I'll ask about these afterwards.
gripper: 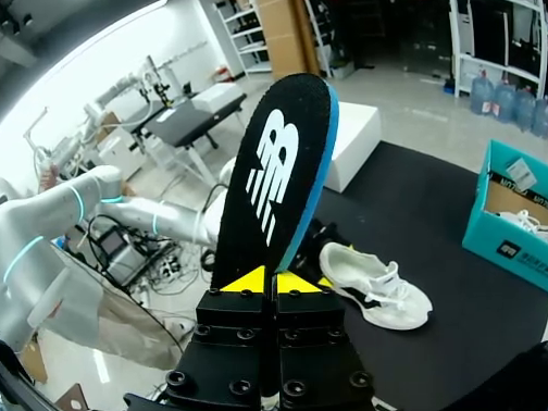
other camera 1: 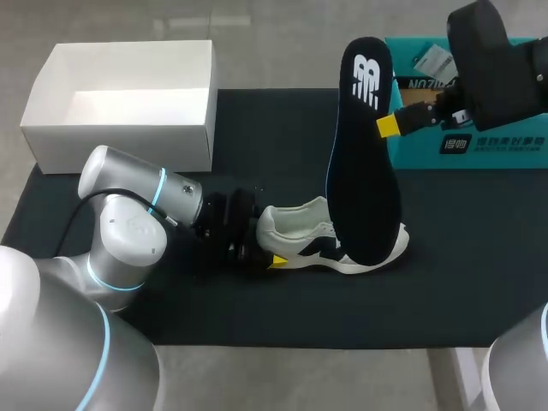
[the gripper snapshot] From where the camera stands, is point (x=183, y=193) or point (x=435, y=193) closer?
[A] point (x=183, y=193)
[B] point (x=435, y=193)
B
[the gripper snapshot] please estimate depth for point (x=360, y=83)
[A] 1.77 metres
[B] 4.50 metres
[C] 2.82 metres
C
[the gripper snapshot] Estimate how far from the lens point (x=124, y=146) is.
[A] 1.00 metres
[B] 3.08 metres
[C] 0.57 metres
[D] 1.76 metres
B
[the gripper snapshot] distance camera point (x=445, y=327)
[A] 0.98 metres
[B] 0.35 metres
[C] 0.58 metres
B
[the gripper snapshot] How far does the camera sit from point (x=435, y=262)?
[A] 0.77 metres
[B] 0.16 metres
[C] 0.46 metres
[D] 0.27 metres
C
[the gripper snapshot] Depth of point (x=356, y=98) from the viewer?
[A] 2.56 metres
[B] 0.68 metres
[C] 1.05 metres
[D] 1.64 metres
A
